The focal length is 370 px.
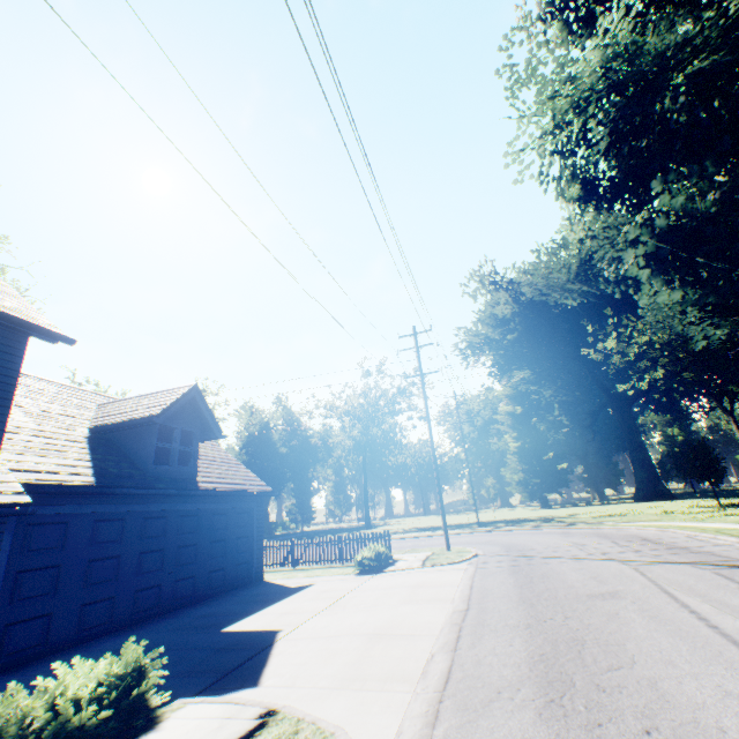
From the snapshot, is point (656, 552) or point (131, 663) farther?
point (656, 552)

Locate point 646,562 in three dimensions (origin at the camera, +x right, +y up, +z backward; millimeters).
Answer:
(8110, -5672, -10836)

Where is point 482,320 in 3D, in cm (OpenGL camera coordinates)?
(1516, 661, -4975)

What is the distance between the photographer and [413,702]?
4.41 metres

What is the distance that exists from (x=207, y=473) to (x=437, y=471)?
10.7 meters

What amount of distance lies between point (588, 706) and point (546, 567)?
867cm

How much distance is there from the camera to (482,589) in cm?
962

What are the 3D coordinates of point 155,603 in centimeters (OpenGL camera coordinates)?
(-604, -659, -1041)

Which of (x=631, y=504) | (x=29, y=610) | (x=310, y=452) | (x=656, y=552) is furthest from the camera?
(x=310, y=452)

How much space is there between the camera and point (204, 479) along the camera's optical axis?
43.9ft

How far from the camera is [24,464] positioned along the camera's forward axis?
8.26 metres

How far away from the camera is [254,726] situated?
13.4 ft

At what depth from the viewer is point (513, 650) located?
5.61 m

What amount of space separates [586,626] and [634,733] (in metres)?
3.22

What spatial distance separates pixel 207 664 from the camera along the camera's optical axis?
6395mm

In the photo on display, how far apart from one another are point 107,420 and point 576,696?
13414mm

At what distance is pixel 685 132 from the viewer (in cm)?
1830

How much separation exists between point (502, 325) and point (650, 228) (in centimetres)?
3015

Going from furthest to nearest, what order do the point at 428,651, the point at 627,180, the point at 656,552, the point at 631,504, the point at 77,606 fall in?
1. the point at 631,504
2. the point at 627,180
3. the point at 656,552
4. the point at 77,606
5. the point at 428,651

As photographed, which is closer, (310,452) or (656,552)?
(656,552)

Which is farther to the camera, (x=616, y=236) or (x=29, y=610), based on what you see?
(x=616, y=236)

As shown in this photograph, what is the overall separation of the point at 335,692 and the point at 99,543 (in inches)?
305

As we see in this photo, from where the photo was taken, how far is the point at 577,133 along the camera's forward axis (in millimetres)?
19203
